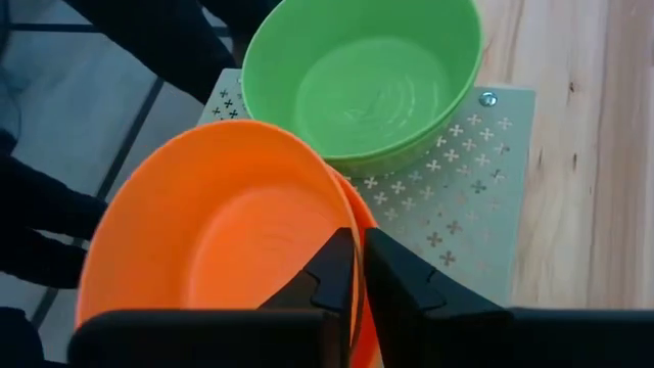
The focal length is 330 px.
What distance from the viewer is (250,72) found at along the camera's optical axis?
0.18 meters

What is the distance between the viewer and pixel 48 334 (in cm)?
117.2

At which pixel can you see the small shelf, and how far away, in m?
(465, 194), 0.172 m

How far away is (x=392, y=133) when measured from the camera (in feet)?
0.59

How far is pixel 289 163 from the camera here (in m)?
0.14

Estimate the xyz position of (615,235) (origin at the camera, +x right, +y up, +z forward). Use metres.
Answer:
(0.227, -0.038, 0.259)

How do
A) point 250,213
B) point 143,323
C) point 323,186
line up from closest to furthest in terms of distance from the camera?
point 143,323 < point 323,186 < point 250,213

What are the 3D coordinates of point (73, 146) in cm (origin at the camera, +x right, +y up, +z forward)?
(-130.3, 20.7, 166.4)

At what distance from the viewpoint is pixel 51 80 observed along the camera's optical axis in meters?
1.95

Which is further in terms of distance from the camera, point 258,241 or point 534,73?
point 534,73

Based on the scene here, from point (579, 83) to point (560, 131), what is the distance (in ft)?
0.18

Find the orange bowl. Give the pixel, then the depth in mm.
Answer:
(221,245), 152 mm

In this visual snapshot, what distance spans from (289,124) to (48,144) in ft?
6.96

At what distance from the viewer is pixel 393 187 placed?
0.606ft

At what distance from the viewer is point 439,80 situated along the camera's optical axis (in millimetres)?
172

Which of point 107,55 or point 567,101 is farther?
point 107,55

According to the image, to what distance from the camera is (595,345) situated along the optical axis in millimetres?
36

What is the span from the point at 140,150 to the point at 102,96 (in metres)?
0.52

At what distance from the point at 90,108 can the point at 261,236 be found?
6.775ft
